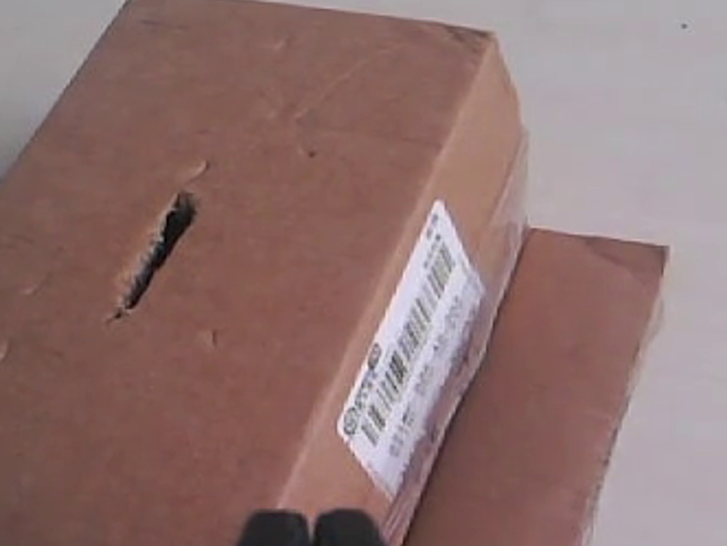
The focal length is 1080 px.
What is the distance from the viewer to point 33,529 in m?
0.263

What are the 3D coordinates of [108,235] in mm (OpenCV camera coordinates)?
(-74, -11, 311)

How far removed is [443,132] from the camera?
30.7 centimetres

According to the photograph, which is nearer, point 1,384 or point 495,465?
point 1,384

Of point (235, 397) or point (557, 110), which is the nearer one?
point (235, 397)

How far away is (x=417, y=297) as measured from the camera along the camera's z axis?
0.300m

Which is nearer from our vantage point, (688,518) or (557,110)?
(688,518)

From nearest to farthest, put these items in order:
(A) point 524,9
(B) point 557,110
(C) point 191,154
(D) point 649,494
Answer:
1. (C) point 191,154
2. (D) point 649,494
3. (B) point 557,110
4. (A) point 524,9

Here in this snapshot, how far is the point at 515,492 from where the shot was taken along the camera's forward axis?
352 millimetres

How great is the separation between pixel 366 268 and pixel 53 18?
1.084 ft

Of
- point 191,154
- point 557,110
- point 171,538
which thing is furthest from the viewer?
point 557,110

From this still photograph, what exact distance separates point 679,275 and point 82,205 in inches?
8.22

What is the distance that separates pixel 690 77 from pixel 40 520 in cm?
30.6

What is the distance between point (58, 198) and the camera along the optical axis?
324 mm

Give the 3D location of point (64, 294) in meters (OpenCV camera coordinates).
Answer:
(-0.085, 0.006, 0.302)

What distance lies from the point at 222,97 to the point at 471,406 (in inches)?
5.29

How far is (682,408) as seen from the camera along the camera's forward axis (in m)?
0.361

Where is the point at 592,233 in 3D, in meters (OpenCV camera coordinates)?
(0.085, -0.015, 0.406)

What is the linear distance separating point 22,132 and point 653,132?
0.284 metres

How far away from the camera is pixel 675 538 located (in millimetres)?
337

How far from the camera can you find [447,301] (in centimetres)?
31.7

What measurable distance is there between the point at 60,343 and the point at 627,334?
0.192 meters

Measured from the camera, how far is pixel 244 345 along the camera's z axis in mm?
279
